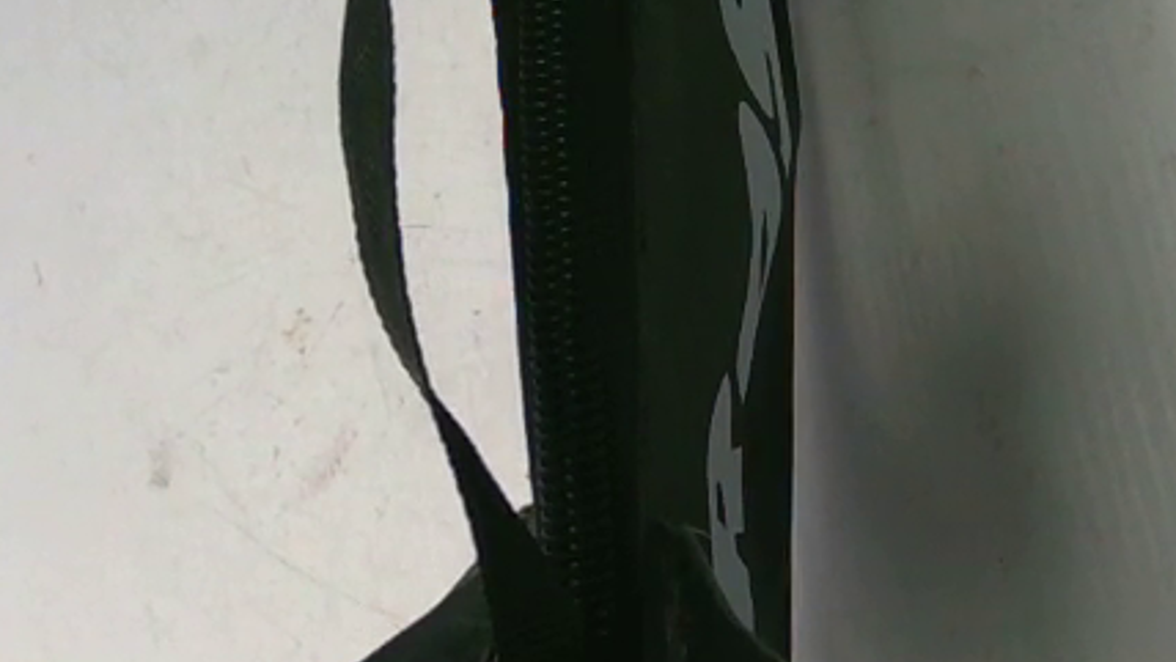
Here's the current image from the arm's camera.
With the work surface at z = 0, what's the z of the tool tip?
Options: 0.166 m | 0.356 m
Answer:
0.166 m
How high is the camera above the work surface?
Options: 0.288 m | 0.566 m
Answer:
0.288 m
